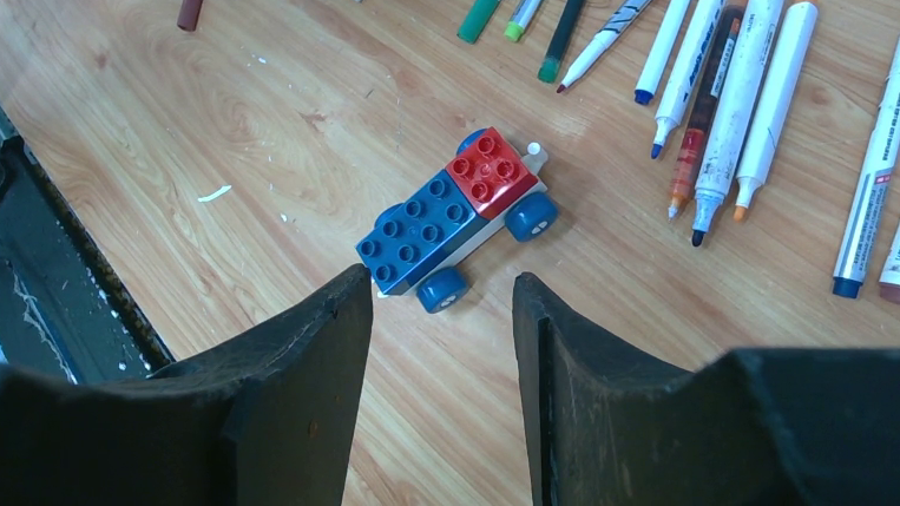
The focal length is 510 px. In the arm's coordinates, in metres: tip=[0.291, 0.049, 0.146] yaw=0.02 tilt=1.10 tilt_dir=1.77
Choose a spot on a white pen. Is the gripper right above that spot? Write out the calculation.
White pen: at (884, 140)
Going straight down, the gripper lands at: (537, 296)
Offset right in the picture ~ 0.157 m
Offset up in the picture ~ 0.062 m
Picture right, in the arm's axes = (cos(yaw), sin(yaw)) = (cos(0.02), sin(0.02)) = (1.000, 0.020)
Picture up, in the arm's axes = (-sin(yaw), cos(yaw)) = (-0.020, 1.000)
Move = offset right * picture right + offset up * picture up = 0.157 * (1.000, 0.020) + 0.062 * (-0.020, 1.000) = (0.156, 0.065) m
Target = tip + move = (0.291, 0.049) + (0.156, 0.065) = (0.447, 0.114) m
Distance to move = sqrt(0.156**2 + 0.065**2) = 0.169 m
Lined up (within 0.02 m)? 0.169 >= 0.02, so no
